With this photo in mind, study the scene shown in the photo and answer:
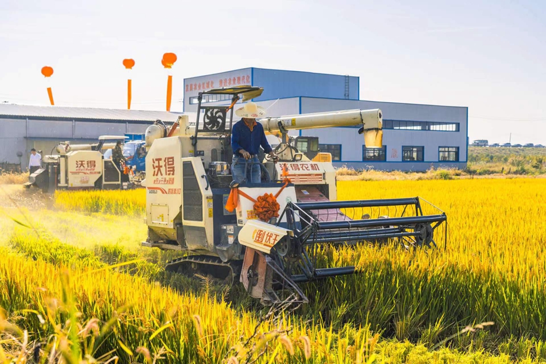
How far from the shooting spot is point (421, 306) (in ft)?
20.5

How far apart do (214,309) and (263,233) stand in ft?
7.40

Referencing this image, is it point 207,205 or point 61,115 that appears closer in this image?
point 207,205

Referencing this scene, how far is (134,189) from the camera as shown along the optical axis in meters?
22.0

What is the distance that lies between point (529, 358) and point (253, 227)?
3242 mm

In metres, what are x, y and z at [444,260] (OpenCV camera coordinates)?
(2.00, 0.91, 7.18)

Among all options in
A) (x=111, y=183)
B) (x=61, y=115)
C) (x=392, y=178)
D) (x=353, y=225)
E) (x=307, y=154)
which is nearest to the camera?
(x=353, y=225)

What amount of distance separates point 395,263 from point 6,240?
8165 mm

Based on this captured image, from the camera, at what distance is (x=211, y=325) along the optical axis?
422 centimetres

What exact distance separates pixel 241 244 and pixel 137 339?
3632 millimetres

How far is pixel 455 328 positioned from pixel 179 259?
14.1ft

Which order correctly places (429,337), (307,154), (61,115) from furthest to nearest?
(61,115)
(307,154)
(429,337)

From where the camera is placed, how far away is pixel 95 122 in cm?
5209

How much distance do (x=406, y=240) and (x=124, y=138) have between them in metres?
16.2

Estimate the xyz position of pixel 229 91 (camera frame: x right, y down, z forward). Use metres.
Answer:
(-0.63, -1.31, 8.88)

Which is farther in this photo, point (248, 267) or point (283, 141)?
point (283, 141)

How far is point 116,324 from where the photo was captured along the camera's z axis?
14.1ft

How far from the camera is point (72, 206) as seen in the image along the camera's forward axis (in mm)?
17844

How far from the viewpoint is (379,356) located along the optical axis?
461 cm

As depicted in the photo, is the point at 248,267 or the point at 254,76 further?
the point at 254,76

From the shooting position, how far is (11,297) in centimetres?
562

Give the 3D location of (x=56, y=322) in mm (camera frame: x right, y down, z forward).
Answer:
(-1642, 1068, 4668)

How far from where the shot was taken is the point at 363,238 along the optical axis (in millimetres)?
7516
